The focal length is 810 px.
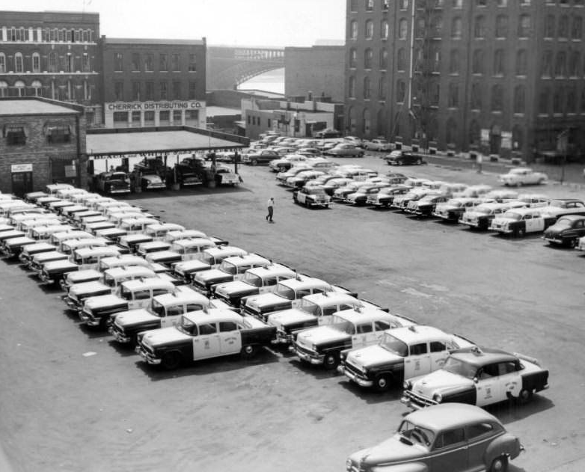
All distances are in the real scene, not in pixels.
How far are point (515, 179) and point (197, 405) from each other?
26414 millimetres

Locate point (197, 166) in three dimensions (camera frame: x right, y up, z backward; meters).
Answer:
(-6.49, 4.77, -55.59)

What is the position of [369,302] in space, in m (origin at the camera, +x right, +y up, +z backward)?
(2.37, -2.04, -24.78)

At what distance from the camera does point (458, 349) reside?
19.3 meters

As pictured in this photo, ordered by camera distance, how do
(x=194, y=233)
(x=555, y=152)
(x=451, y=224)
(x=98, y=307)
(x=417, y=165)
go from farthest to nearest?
(x=417, y=165), (x=451, y=224), (x=194, y=233), (x=98, y=307), (x=555, y=152)

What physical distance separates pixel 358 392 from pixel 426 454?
5.71m

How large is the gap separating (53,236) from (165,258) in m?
5.37

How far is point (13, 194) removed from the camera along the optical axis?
4878 cm

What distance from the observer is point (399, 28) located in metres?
68.9

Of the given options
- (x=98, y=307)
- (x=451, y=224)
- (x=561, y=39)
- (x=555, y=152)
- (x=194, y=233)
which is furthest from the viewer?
(x=451, y=224)

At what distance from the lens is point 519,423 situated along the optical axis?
1727 cm

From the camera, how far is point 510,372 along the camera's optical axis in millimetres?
18167

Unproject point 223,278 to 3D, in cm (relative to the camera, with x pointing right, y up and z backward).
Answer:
(-236, -145, -2764)

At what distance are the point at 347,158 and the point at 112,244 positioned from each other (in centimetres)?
4185

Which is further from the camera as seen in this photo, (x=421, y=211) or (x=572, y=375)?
(x=421, y=211)

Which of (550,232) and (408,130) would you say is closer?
(550,232)

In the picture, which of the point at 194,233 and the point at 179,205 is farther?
the point at 179,205

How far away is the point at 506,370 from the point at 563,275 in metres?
14.1

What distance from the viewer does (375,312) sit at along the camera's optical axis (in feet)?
72.8

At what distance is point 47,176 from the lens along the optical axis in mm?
51070

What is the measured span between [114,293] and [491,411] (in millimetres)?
12508

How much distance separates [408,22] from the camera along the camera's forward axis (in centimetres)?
5089

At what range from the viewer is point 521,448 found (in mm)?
14713
